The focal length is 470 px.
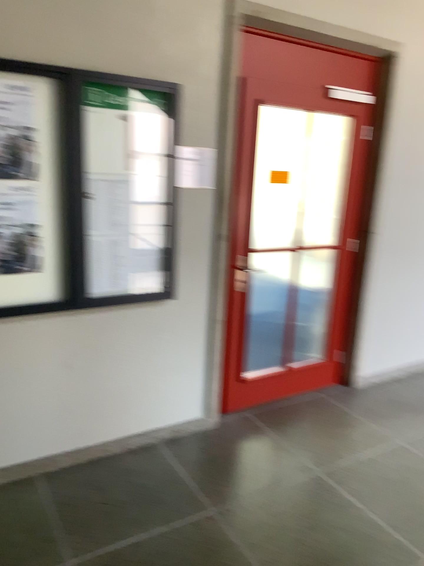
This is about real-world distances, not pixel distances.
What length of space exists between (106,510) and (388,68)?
318cm

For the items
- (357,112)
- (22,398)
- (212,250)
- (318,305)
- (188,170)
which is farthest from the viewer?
(318,305)

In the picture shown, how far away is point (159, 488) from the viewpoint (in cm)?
238

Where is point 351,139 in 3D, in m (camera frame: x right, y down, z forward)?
(0.98, -0.96, 3.29)

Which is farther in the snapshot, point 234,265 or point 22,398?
point 234,265

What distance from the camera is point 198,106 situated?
8.40 ft

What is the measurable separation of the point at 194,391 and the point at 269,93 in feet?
6.09

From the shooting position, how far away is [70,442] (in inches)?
101

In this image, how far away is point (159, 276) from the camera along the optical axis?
2.63 meters

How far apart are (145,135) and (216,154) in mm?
464

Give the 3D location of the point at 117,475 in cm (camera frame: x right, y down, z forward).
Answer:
(-49, 104, 246)

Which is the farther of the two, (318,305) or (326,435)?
(318,305)

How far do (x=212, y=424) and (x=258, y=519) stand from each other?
2.72 ft

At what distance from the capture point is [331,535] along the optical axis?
2.13 meters

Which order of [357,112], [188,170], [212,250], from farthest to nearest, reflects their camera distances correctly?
[357,112] → [212,250] → [188,170]

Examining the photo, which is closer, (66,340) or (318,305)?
(66,340)

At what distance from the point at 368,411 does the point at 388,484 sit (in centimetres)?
81

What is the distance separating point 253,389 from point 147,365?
857 mm

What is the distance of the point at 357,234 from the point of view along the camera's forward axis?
352 centimetres

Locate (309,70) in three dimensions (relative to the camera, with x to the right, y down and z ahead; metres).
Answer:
(0.60, -1.27, 2.89)

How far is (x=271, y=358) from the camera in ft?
11.2

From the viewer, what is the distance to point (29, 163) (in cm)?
212

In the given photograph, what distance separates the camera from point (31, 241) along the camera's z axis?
7.27ft
